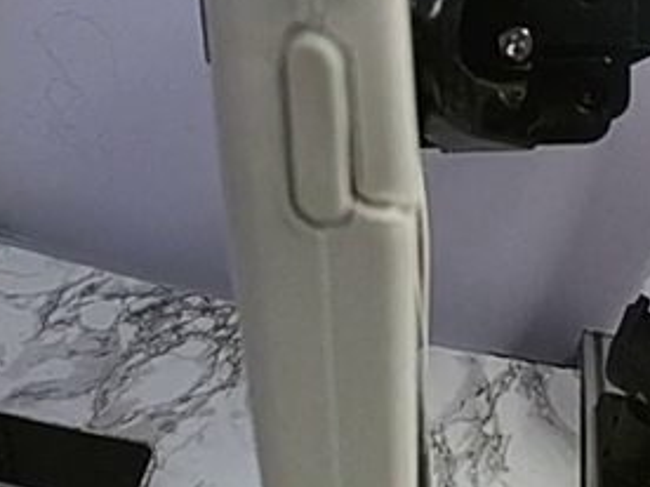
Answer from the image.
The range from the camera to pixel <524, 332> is 79.5 centimeters.
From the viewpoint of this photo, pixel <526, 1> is 16.0 centimeters away.
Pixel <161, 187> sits 84.8 centimeters from the camera.
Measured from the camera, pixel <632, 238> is 72.5 centimeters away.
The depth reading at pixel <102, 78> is 82.0 centimeters.
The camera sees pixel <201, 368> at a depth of 66.7 centimeters.
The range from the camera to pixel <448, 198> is 76.0 centimeters.
